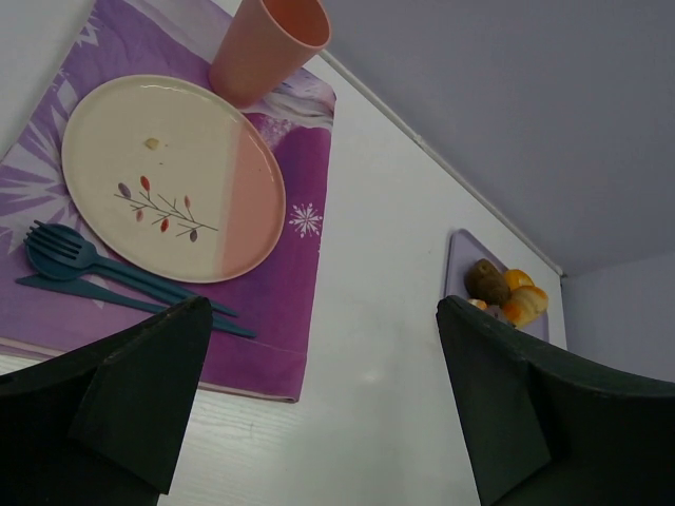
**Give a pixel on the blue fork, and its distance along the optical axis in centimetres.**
<53, 253>, 29.4 cm

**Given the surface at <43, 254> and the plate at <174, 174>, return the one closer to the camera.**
surface at <43, 254>

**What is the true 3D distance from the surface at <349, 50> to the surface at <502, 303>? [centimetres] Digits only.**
44.9

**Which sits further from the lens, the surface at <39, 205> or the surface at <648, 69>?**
surface at <648, 69>

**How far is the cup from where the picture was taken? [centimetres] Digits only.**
38.0

